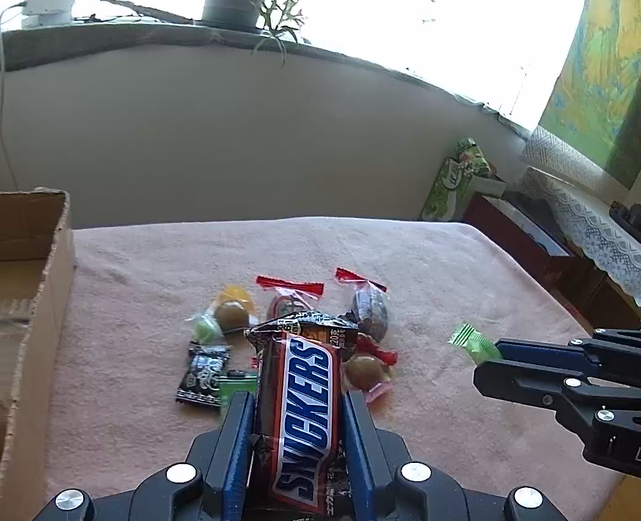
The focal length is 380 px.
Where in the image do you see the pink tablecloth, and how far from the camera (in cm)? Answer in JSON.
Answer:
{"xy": [428, 277], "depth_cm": 40.0}

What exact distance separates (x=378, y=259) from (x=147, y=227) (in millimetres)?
238

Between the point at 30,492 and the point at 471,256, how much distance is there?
1.688 feet

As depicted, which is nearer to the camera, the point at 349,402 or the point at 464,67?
the point at 349,402

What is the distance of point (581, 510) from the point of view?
0.189 metres

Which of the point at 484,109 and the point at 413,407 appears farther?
the point at 484,109

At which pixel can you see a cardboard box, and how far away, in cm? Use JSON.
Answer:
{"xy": [55, 277], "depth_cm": 18.8}

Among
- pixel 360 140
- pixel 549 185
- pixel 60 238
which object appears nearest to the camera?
pixel 60 238

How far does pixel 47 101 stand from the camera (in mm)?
512

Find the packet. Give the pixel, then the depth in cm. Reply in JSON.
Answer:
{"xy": [473, 340], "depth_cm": 17.0}

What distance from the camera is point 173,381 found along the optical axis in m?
0.212

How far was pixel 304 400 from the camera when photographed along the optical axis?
10.7 centimetres

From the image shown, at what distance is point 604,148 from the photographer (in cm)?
138.0

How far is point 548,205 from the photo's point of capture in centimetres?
120.7

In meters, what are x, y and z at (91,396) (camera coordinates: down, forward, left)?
(0.077, 0.182, 0.136)

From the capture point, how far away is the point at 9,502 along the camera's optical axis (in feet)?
0.257

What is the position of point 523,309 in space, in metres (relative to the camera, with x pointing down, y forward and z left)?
(0.053, 0.408, -0.248)

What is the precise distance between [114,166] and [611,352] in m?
0.783

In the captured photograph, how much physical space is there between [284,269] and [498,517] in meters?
0.292

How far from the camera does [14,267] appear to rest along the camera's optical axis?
23.7cm
